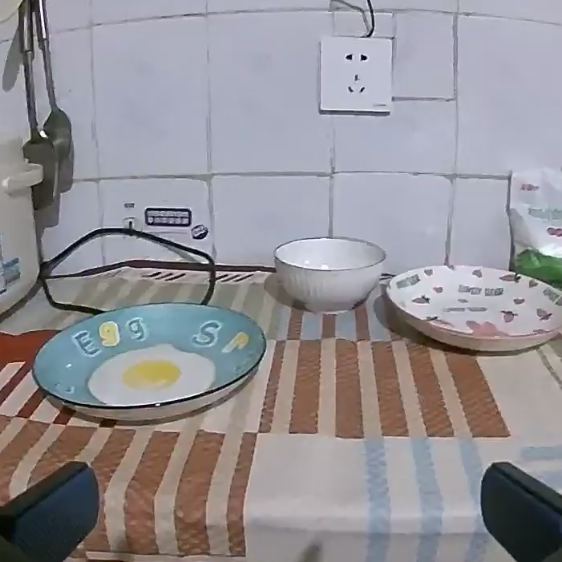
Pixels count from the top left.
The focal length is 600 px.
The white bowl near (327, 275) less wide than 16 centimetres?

Yes

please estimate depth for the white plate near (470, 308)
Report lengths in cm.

Approx. 63.4 centimetres

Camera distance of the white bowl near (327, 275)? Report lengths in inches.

Approx. 23.3 inches

